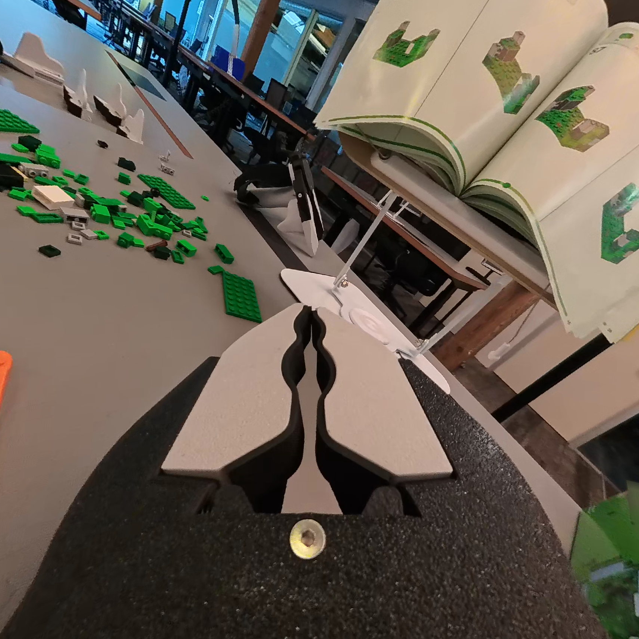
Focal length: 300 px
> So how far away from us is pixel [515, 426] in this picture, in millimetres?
2481 millimetres
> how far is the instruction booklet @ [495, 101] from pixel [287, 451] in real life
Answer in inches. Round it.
12 inches
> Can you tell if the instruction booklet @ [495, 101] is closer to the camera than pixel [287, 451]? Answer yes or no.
no
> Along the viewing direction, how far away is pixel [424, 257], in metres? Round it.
1.65 metres
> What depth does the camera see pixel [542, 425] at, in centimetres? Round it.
289 centimetres
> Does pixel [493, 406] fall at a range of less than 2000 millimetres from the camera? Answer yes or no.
no
